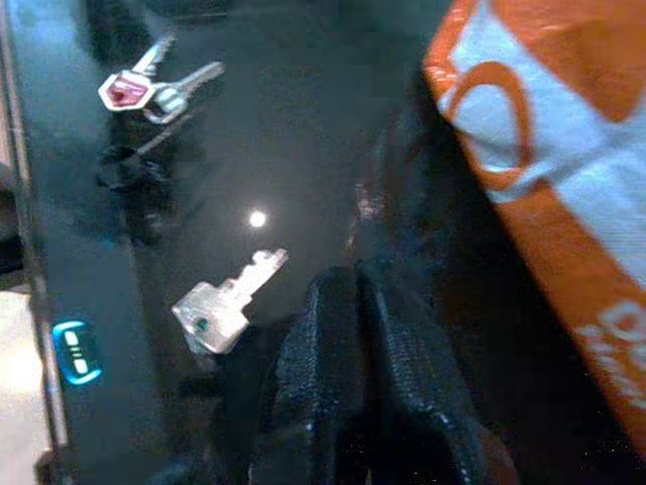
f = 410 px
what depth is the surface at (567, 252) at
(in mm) 151
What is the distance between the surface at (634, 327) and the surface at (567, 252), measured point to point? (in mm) 32
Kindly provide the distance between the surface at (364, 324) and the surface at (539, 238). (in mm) 119
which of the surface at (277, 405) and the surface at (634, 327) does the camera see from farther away surface at (634, 327)
